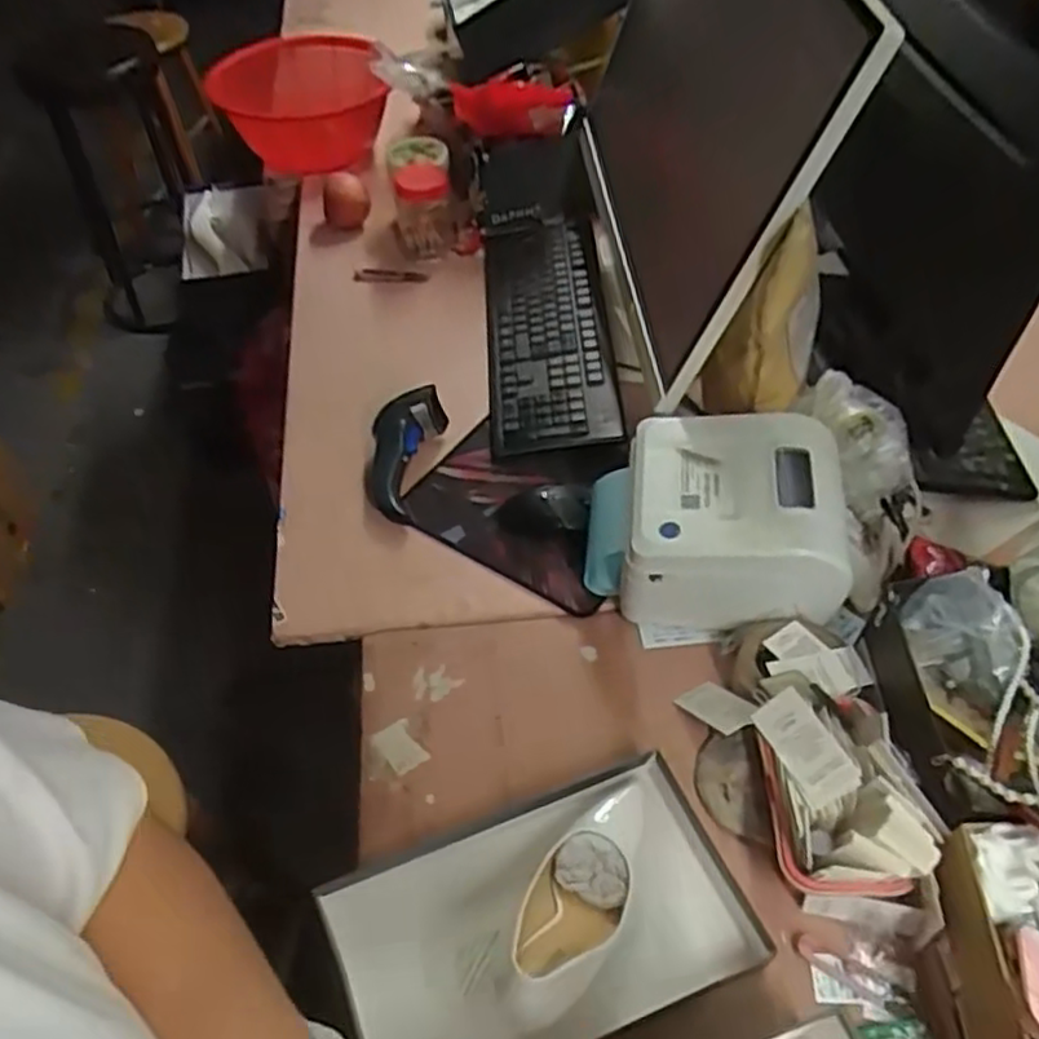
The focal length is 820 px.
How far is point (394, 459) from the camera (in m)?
0.876
